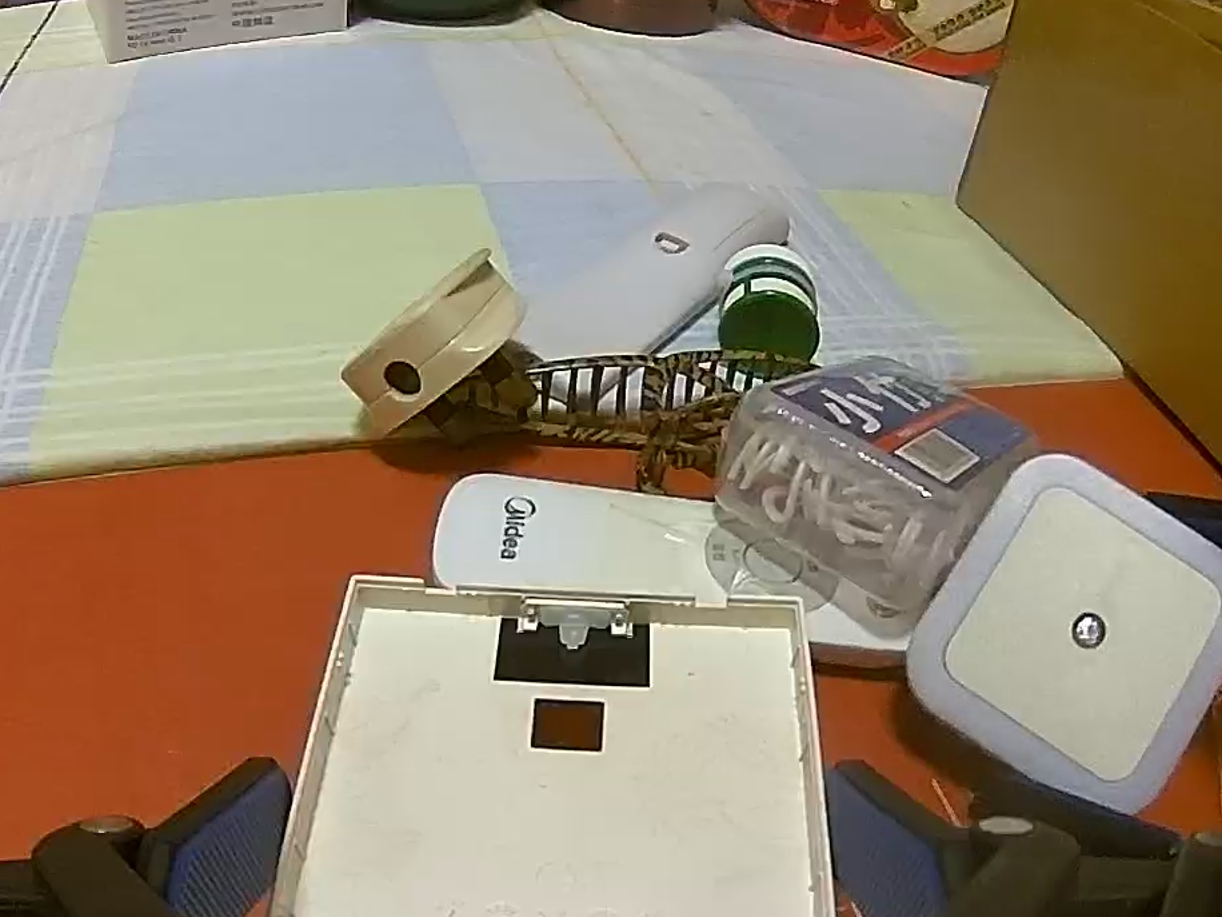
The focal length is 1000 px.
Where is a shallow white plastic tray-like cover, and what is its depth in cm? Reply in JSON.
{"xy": [552, 820], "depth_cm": 15.4}
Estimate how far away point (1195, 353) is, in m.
0.303
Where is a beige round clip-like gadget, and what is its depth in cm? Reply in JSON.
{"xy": [432, 346], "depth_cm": 23.3}
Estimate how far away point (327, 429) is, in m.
0.259
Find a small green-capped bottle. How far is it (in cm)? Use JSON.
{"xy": [769, 306], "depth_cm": 28.4}
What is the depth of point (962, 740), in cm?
21.1
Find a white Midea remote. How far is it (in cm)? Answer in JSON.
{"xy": [532, 533], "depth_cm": 22.5}
